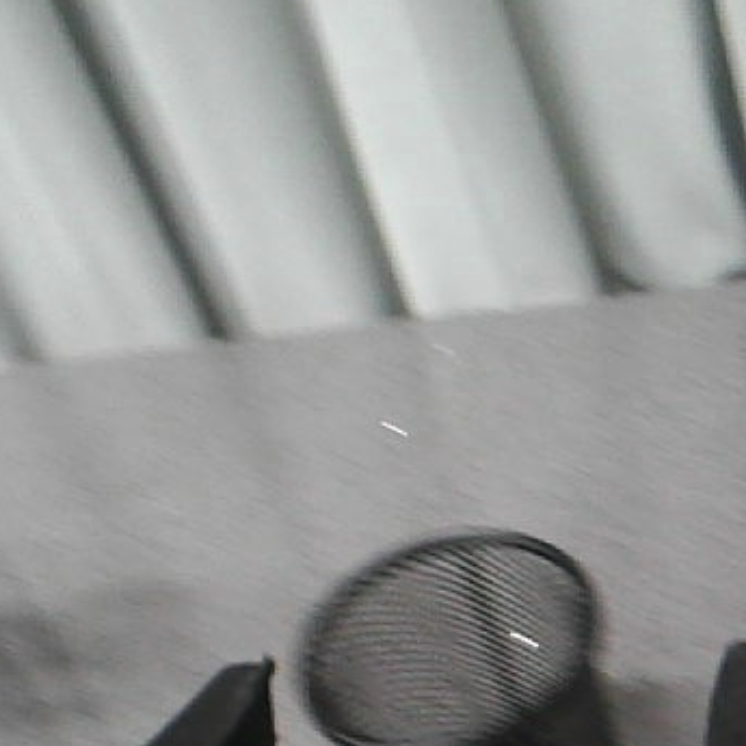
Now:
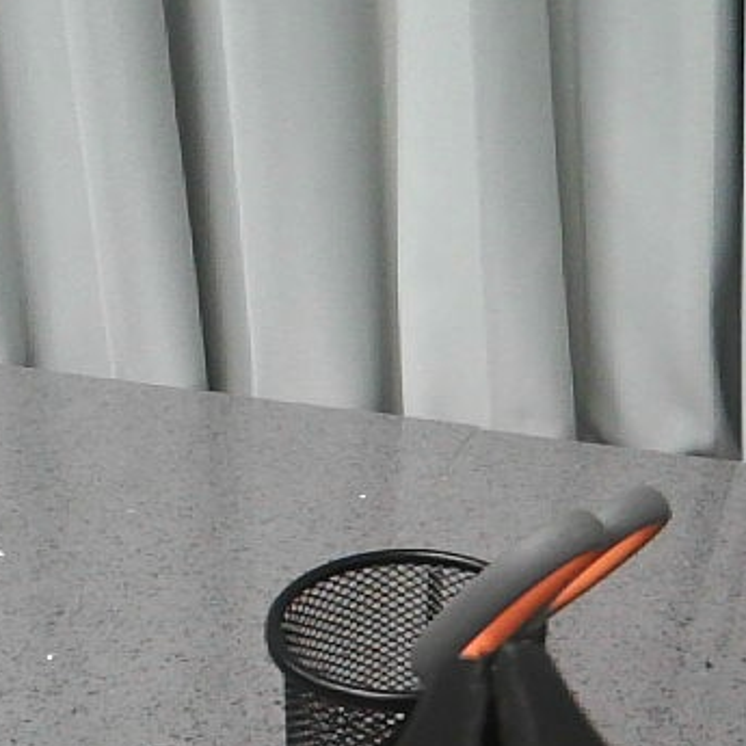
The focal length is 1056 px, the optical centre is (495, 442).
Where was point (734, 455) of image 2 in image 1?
out of view
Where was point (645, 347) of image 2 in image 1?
[652, 174]
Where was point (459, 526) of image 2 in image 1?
[508, 441]
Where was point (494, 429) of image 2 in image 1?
[513, 308]
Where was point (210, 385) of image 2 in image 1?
[216, 338]
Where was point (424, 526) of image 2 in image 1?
[471, 451]
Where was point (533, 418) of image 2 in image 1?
[551, 285]
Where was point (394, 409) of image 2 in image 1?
[407, 312]
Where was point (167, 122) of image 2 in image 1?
[70, 70]
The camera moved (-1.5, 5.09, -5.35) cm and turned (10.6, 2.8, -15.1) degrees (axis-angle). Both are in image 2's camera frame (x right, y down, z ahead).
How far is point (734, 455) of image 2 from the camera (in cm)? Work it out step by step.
Match in image 1: out of view, so can't triangulate
Estimated depth: about 77.1 cm
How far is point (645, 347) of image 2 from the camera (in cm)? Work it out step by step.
Match in image 1: (652, 174)
Lens distortion: small
With the camera's turn undone = (652, 174) rotated by (-10.6, -2.8, 15.1) degrees = (634, 415)
Disparity in y = 415 - 347 = 68 px
Pixels from centre = 415 - 442 = -27 px
Depth = (focal length * move down - pixels from centre * move ahead) / disparity = (1056 * 5.09 - (-27) * (-5.35)) / 68 = (5375.04 - 144.45) / 68 = 5230.59 / 68 = 76.9 cm
